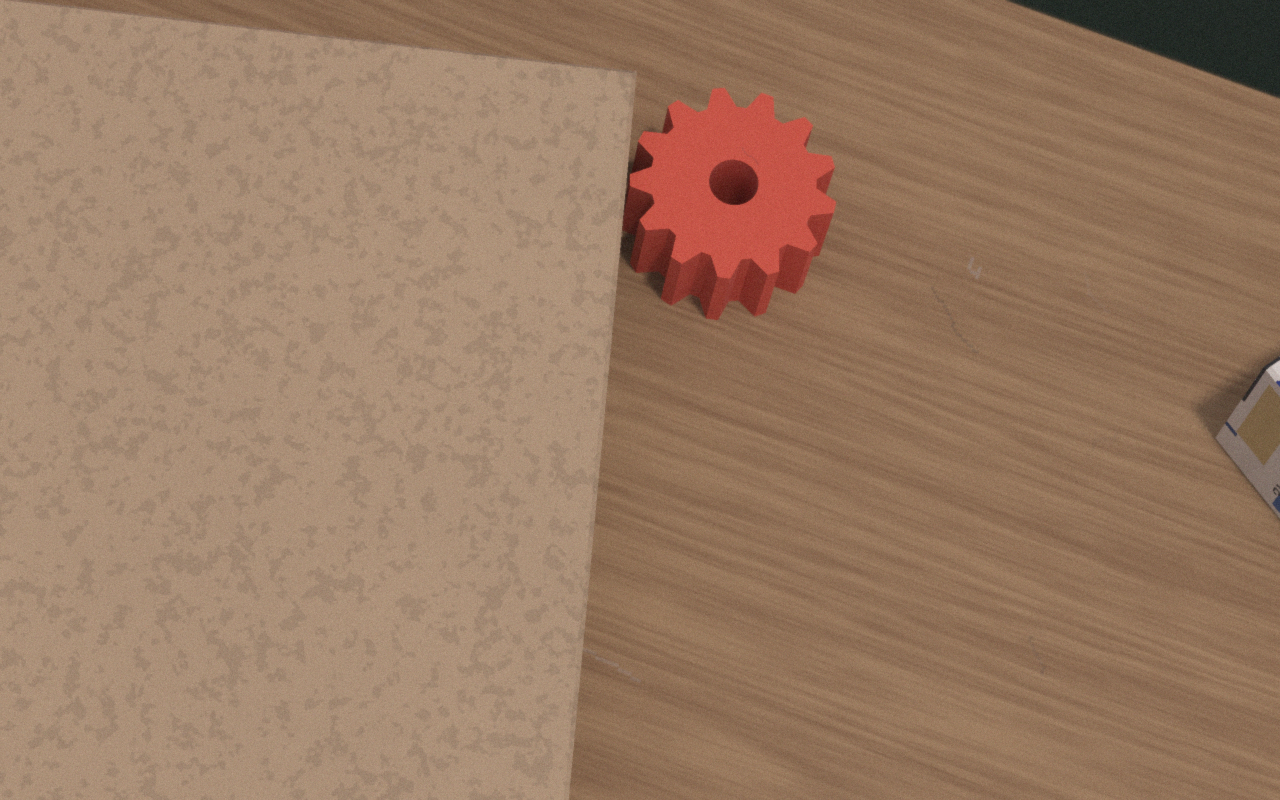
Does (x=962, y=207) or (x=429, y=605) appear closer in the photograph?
(x=429, y=605)

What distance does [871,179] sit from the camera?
0.643m

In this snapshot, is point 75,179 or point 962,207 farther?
point 962,207

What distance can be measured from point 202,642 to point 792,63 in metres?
0.153

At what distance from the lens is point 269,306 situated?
0.598 meters

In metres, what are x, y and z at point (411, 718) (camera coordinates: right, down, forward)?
(-0.035, 0.049, 0.576)

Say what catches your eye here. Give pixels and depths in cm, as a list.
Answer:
- gear (727, 203): 63.8 cm

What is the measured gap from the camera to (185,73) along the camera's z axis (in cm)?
61.2

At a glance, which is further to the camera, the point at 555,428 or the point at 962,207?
the point at 962,207

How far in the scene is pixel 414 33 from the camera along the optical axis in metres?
0.645

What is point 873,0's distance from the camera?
0.655 metres

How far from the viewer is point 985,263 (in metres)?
0.639

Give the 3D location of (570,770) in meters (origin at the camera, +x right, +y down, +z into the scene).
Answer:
(-0.011, 0.057, 0.576)

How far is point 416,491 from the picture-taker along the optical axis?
1.934 ft

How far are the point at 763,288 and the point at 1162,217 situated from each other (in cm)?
7.5

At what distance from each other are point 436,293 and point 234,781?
0.087m

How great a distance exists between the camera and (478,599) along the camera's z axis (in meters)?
0.584
